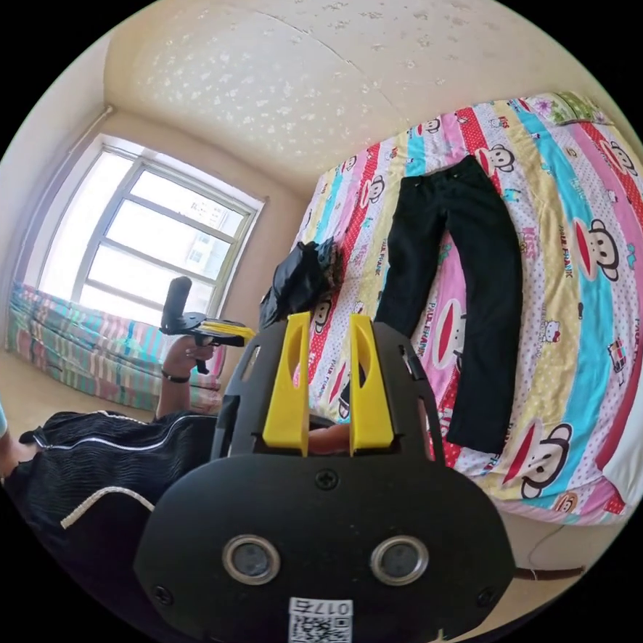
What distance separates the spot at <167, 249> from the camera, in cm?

Looks like 152.3 centimeters.

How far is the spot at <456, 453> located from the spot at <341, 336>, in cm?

Straight line: 61.6 centimeters.

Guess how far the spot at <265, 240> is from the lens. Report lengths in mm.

Around 1857 millimeters.

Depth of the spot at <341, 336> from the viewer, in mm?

Maybe 870 millimeters.

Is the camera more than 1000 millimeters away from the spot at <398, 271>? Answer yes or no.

no

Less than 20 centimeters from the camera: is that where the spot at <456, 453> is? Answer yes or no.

no

